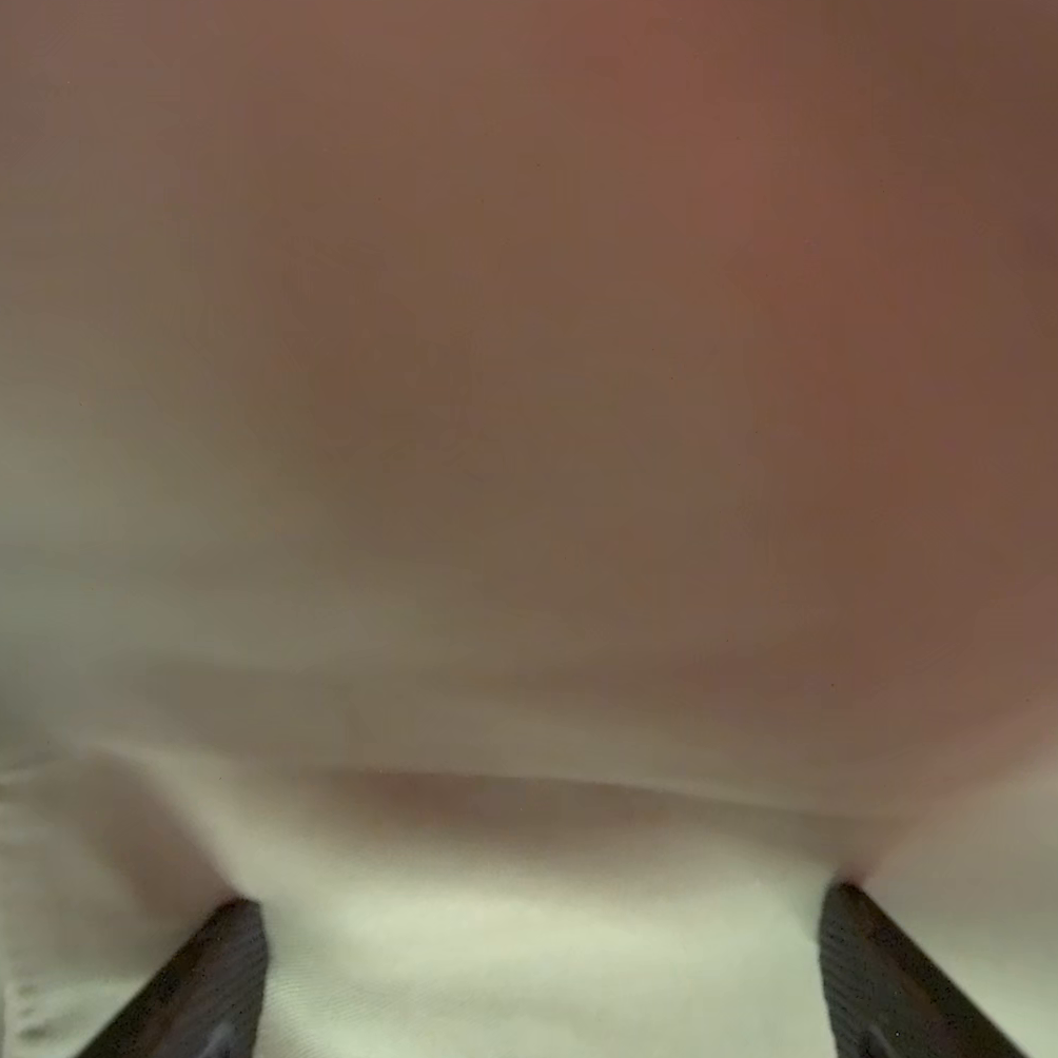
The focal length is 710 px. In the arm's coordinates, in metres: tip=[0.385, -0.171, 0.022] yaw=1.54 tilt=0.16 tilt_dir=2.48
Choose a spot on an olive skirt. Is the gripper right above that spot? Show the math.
Olive skirt: pixel (525, 1018)
Spot straight below the gripper: (542, 906)
Gap right in the picture ≈ -0.002 m
Gap up in the picture ≈ -0.019 m
Picture right, in the arm's axes = (cos(yaw), sin(yaw)) = (cos(1.54), sin(1.54)) = (0.031, 1.000)
Picture up, in the arm's axes = (-sin(yaw), cos(yaw)) = (-1.000, 0.031)
Move = gap right * picture right + gap up * picture up = -0.002 * (0.031, 1.000) + (-0.019) * (-1.000, 0.031) = (0.019, -0.003) m
New position = tip + move = (0.385, -0.171) + (0.019, -0.003) = (0.404, -0.174) m
Distance to move = sqrt(0.019^2 + (-0.003)^2) = 0.019 m
Lined up (within 0.02 m)? 0.019 < 0.02, so yes
